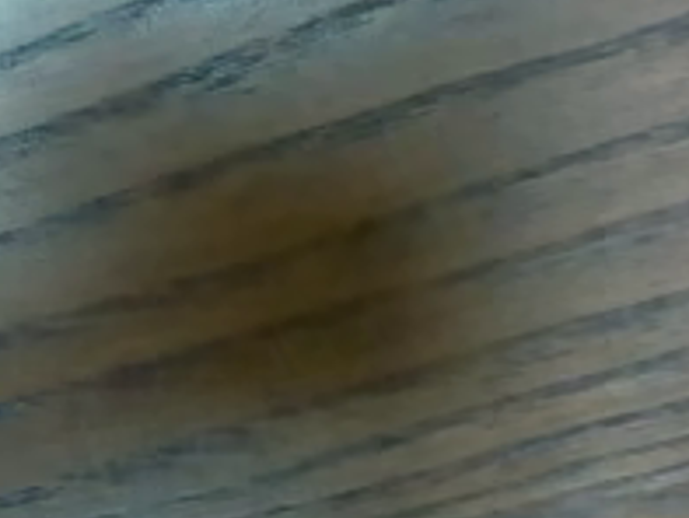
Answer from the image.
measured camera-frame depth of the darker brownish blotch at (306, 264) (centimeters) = 12
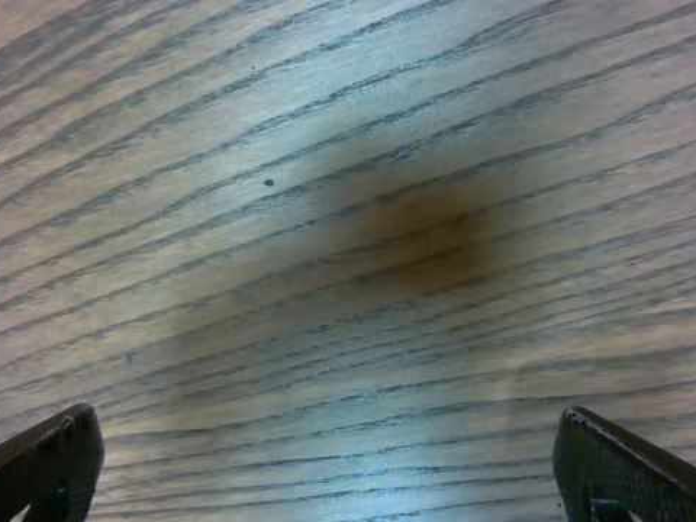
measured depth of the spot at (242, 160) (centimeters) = 12
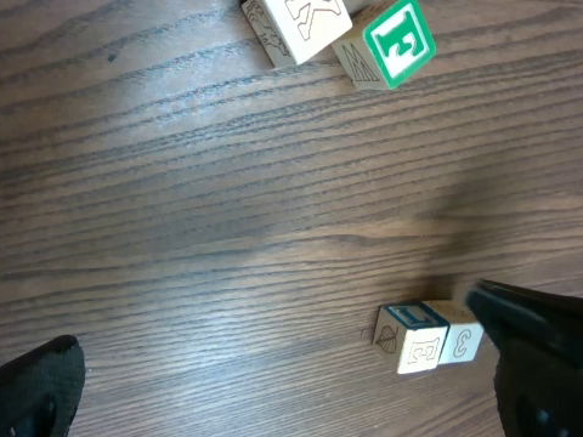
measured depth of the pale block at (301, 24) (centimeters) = 15
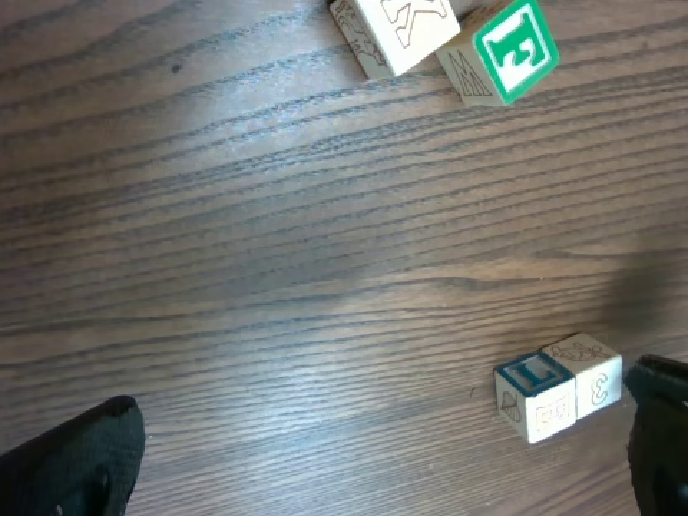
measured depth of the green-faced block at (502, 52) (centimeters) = 16
